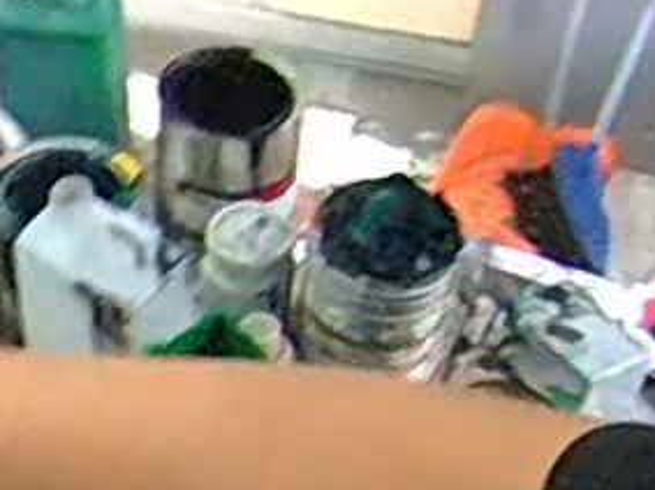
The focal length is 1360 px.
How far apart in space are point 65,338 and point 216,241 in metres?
0.182

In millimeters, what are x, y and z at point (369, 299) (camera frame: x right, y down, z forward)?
(27, 36, 902)

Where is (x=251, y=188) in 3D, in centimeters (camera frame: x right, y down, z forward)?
(-5.5, -4.1, 97.6)

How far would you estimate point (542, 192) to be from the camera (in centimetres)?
241.8

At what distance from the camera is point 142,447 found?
0.441 metres

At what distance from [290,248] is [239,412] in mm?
477

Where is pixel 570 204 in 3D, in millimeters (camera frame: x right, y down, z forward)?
(422, -70, 2401)

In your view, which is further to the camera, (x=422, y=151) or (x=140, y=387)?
(x=422, y=151)

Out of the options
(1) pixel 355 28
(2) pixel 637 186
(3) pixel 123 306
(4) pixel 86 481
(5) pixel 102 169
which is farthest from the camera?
(1) pixel 355 28

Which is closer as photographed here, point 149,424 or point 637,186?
point 149,424

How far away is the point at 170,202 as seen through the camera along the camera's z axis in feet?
3.185

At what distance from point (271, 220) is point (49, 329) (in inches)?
8.61

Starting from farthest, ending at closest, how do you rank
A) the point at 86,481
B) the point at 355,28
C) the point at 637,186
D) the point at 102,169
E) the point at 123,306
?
the point at 355,28
the point at 637,186
the point at 102,169
the point at 123,306
the point at 86,481

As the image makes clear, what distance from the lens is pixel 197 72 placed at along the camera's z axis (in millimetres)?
964

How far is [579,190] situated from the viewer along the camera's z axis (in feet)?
7.821

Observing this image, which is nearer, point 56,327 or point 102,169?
point 56,327

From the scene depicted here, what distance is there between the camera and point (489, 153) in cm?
240.2

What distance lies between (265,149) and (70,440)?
562mm

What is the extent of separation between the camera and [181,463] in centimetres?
44.0

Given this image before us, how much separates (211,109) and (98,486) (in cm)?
55.5

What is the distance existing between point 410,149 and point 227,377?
204.8cm

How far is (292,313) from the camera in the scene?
3.018 feet
